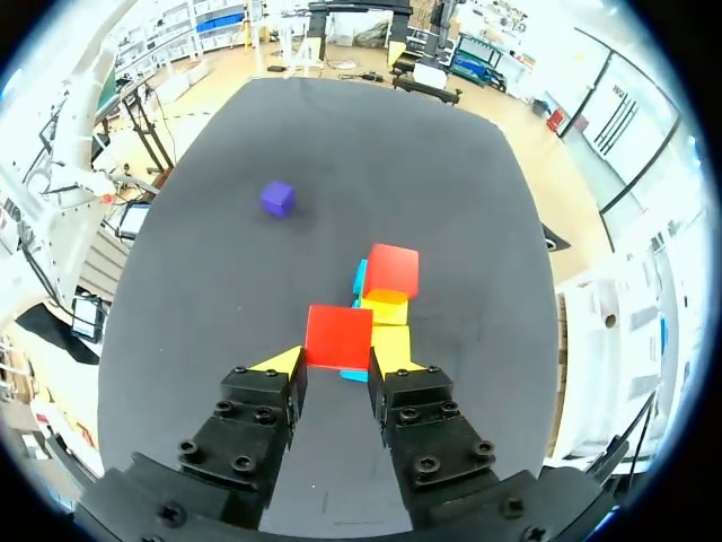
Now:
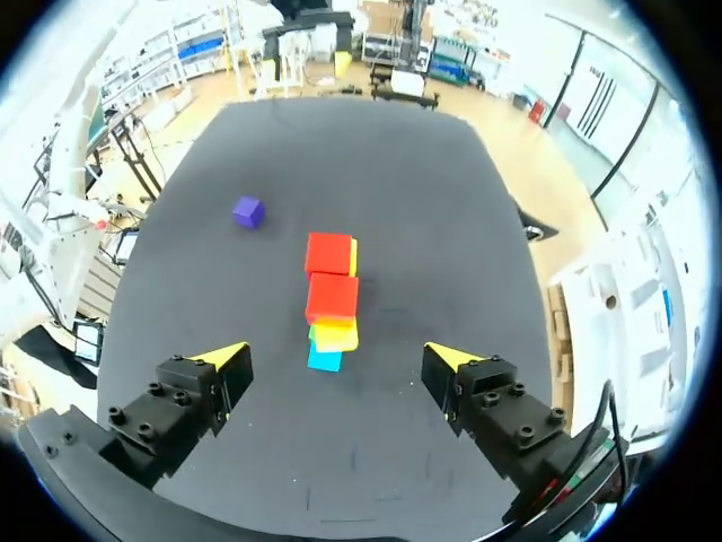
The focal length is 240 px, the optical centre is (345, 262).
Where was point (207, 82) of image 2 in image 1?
[223, 57]
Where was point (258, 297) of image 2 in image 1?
[286, 293]
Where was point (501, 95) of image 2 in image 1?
[521, 98]
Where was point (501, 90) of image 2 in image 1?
[521, 94]
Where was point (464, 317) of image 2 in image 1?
[488, 327]
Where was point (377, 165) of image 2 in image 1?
[412, 161]
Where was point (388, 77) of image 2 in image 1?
[411, 68]
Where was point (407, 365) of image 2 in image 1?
hidden
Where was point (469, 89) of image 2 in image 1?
[490, 89]
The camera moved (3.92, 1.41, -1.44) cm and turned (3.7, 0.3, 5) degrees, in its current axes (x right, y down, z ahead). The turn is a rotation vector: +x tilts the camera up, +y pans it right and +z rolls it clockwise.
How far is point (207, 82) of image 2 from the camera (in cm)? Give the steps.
Same point in image 1: (223, 57)
Lens distortion: too large to triangulate
Estimated depth ≈ 249.3 cm
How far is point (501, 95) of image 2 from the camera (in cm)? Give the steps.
Same point in image 1: (521, 98)
Lens distortion: too large to triangulate
Estimated depth ≈ 285.4 cm
